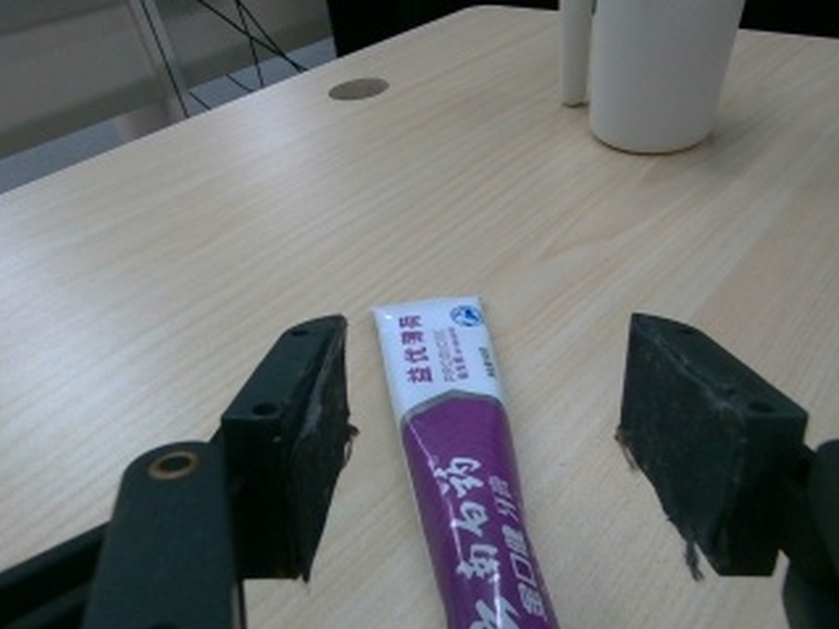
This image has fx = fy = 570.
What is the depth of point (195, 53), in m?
1.494
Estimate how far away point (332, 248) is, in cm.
28.2
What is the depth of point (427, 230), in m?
0.287
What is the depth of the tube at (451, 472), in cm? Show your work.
True size ≈ 2.9 cm
Edges: (413, 481), (515, 457)
Size in pixels = √((515 - 413)² + (481 - 457)²) = 105 px
Distance from the camera = focal length × true size / size in pixels = 570 × 2.9 / 105 = 15.7 cm
